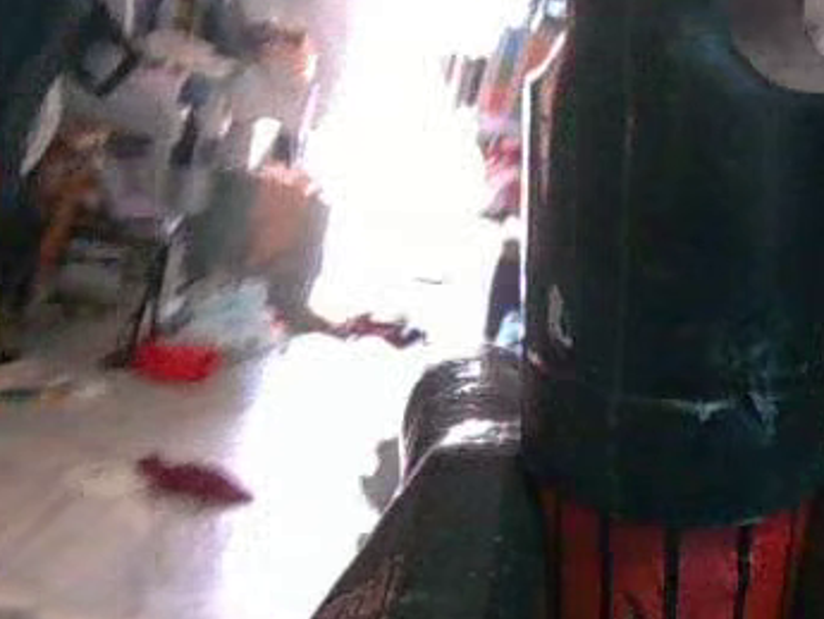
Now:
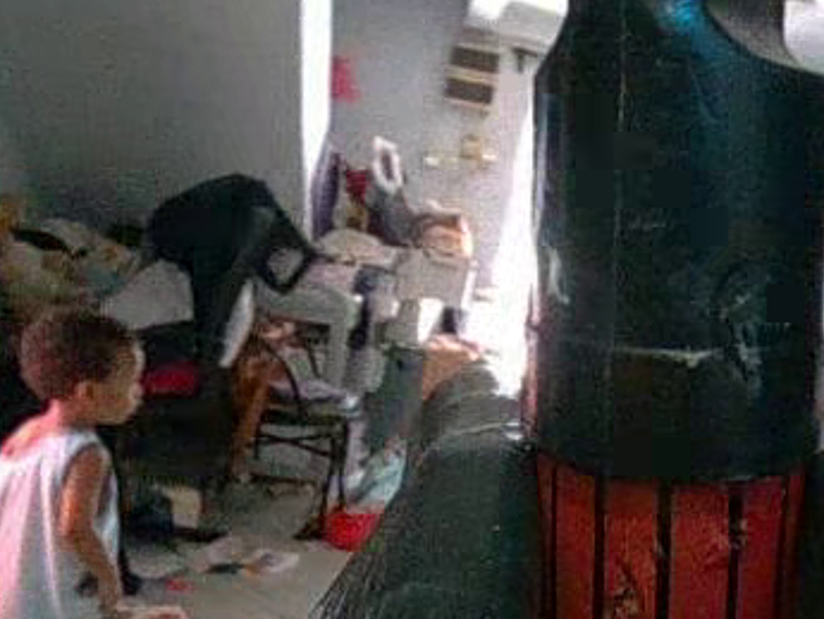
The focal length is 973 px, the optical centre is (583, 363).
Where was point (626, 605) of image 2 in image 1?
moved
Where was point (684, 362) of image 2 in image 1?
moved
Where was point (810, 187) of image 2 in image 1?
on the gripper
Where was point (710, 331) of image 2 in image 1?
moved
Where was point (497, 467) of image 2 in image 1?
on the gripper
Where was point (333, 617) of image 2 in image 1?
on the gripper
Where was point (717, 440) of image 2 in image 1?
on the gripper
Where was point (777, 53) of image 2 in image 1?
on the gripper
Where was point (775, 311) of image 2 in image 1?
on the gripper
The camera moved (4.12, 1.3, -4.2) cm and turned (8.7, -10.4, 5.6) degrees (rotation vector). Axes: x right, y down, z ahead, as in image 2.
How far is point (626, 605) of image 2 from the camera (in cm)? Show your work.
In image 1: it moved, so can't triangulate
Estimated depth: about 7.4 cm
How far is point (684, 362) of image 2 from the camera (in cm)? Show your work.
In image 1: it moved, so can't triangulate
Estimated depth: about 6.8 cm
